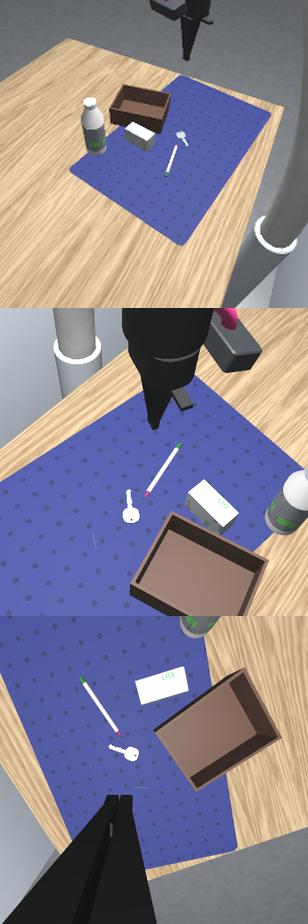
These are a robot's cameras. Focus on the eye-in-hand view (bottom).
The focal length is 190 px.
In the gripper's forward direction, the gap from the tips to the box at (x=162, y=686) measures 19.8 centimetres.
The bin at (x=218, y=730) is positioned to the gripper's right.
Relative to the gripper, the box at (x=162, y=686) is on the right.
